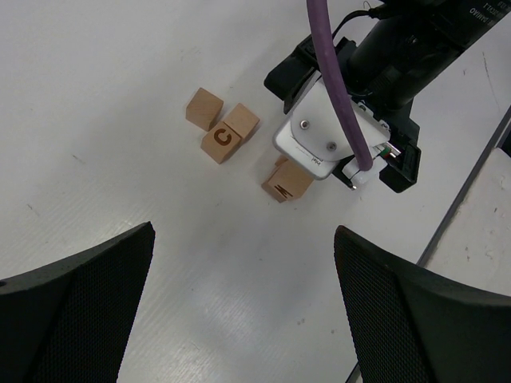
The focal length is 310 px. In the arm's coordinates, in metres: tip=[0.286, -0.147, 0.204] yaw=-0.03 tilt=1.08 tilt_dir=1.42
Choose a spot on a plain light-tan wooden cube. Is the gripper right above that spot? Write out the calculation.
Plain light-tan wooden cube: pixel (240, 120)
Where the gripper would land: (210, 243)
Gap right in the picture ≈ 0.026 m
Gap up in the picture ≈ 0.131 m
Picture right, in the arm's axes = (cos(yaw), sin(yaw)) = (cos(-0.03), sin(-0.03)) = (1.000, -0.030)
Picture up, in the arm's axes = (-sin(yaw), cos(yaw)) = (0.030, 1.000)
Move = gap right × picture right + gap up × picture up = 0.026 × (1.000, -0.030) + 0.131 × (0.030, 1.000) = (0.030, 0.130) m
Target = tip + move = (0.286, -0.147) + (0.030, 0.130) = (0.316, -0.017) m
Length of the move = √(0.030² + 0.130²) = 0.133 m
Lined up (within 0.02 m)? 0.133 ≥ 0.02, so no
